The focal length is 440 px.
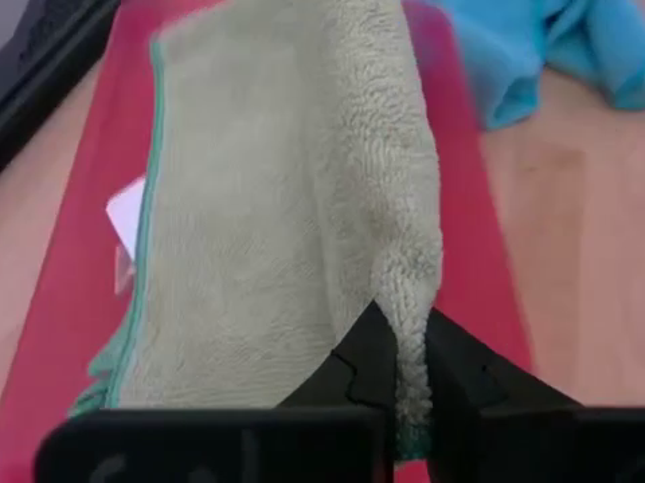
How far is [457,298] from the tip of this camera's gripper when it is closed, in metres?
0.136

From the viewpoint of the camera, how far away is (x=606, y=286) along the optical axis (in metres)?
0.236

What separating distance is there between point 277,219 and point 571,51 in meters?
0.283

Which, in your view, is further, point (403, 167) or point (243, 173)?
point (243, 173)

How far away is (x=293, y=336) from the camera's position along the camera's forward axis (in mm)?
152

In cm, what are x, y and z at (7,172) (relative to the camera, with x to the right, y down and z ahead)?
(-18.5, -4.1, 27.2)

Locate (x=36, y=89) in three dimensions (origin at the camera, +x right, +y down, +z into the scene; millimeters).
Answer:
(-180, -97, 291)

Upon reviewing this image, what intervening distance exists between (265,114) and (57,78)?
0.185m

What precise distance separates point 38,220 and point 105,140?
0.195 feet

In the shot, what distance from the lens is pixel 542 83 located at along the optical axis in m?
0.309

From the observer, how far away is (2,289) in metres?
0.239

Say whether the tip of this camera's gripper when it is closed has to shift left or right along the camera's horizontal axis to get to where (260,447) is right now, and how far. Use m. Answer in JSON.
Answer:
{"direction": "left", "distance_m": 0.025}

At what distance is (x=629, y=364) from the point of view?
0.216m

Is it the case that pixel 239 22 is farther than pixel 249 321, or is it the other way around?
pixel 239 22

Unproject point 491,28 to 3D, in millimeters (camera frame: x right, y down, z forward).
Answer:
(111, -140, 277)

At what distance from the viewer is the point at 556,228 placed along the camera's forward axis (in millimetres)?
253

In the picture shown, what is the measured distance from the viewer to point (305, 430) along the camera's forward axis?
0.115 ft

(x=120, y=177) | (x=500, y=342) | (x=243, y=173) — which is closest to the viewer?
(x=243, y=173)

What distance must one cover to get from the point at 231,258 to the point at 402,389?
0.105m

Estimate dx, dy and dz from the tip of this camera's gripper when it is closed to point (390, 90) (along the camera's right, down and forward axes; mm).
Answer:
(0, -63, 16)

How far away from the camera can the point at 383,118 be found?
0.119m

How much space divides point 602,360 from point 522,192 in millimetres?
109

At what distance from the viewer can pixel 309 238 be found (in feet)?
0.540

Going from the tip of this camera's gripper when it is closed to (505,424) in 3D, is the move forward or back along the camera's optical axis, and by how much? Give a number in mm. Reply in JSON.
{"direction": "back", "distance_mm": 60}

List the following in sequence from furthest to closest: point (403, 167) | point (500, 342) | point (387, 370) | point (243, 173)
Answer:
point (500, 342), point (243, 173), point (403, 167), point (387, 370)

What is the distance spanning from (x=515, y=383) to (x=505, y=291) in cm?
18.9

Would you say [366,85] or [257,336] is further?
[257,336]
